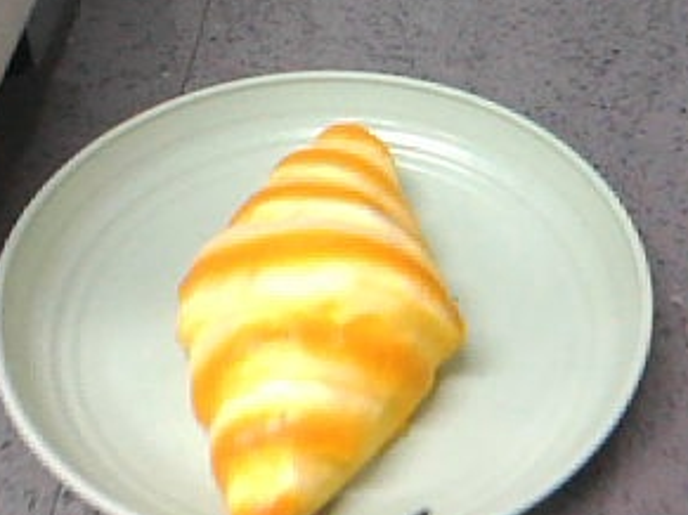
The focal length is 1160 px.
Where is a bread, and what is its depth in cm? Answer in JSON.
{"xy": [322, 324], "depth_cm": 31.1}
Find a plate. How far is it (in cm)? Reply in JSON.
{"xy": [533, 237], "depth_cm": 38.4}
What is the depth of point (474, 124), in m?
0.40
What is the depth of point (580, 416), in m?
0.33
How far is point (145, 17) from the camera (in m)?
0.48
